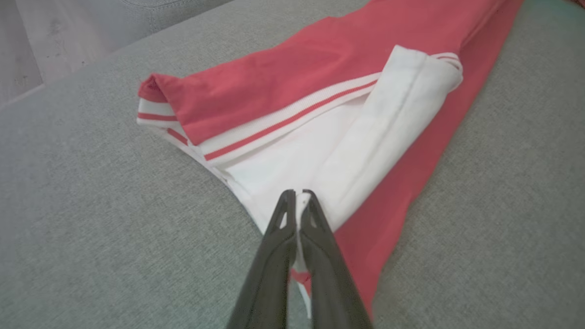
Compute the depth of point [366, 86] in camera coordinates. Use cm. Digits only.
14.8

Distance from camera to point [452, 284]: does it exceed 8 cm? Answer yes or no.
Yes

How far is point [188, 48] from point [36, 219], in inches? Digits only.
7.0

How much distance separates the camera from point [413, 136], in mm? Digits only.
122

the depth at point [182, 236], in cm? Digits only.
13.2

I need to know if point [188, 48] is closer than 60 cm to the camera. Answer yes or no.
Yes

